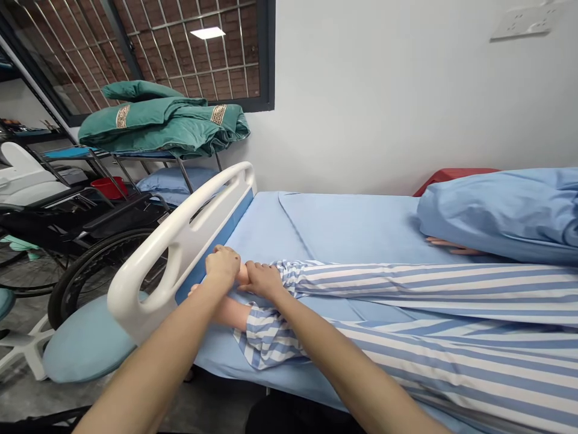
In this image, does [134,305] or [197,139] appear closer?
[134,305]

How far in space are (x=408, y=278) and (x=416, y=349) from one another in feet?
0.605

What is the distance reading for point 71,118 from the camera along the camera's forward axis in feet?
4.052

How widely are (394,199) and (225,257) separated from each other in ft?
2.988

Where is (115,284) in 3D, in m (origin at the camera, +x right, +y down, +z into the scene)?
(-0.278, 0.145, 0.249)

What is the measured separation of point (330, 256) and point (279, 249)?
159 millimetres

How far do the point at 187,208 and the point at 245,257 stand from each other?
28.6 centimetres

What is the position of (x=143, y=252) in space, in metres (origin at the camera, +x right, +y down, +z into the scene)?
(-0.262, 0.086, 0.289)

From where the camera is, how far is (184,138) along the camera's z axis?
2.528 feet

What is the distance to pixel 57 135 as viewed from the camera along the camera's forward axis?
4.135ft

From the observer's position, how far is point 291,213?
33.23 inches

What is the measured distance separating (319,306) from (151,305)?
38.1cm

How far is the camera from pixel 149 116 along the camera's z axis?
0.743 m

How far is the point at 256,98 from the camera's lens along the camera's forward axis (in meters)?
1.090

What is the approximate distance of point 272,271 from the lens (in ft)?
1.523

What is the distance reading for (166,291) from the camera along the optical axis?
360 mm

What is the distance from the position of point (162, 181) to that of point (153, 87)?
71.3 centimetres

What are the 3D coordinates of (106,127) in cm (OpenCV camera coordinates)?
(-97.1, -64.2, 80.6)

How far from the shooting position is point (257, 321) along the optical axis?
14.44 inches
